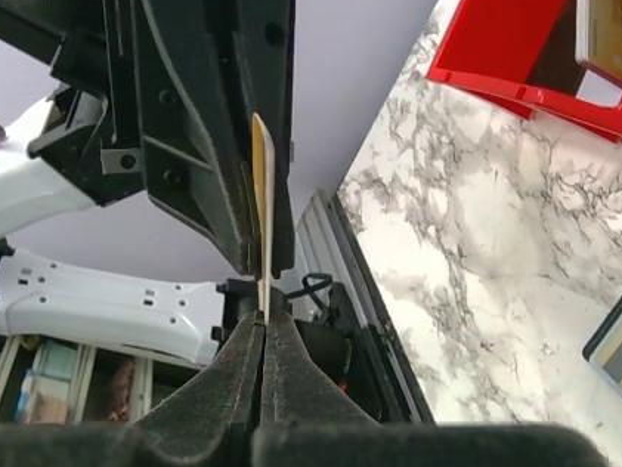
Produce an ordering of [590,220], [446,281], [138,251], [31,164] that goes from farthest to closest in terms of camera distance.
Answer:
[138,251] > [446,281] > [590,220] > [31,164]

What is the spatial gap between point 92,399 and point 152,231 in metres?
2.410

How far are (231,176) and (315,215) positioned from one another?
62.6cm

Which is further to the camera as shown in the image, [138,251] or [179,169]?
[138,251]

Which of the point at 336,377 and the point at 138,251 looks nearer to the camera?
the point at 336,377

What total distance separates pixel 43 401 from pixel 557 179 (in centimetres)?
249.6

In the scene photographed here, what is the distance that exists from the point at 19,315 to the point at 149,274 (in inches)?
15.01

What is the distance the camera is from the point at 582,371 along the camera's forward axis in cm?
33.9

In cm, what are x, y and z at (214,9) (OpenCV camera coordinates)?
(-3.3, -7.6, 19.7)

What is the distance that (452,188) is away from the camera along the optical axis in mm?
519

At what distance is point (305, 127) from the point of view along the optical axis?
76.6 centimetres

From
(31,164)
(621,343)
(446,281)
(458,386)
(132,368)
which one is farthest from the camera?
(132,368)

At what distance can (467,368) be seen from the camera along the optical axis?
16.99 inches

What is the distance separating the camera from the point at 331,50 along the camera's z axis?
28.04 inches

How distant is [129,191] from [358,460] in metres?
0.338

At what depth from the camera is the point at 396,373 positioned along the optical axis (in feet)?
1.686

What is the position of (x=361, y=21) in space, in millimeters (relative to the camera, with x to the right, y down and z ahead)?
(59, -253, 698)

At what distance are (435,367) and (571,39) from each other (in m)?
0.267

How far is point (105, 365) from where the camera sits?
303.3 cm

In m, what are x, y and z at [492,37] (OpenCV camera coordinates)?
(0.137, -0.148, 0.443)

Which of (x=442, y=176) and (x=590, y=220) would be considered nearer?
(x=590, y=220)

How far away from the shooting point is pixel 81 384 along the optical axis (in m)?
2.567

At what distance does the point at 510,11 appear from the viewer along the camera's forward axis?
437mm
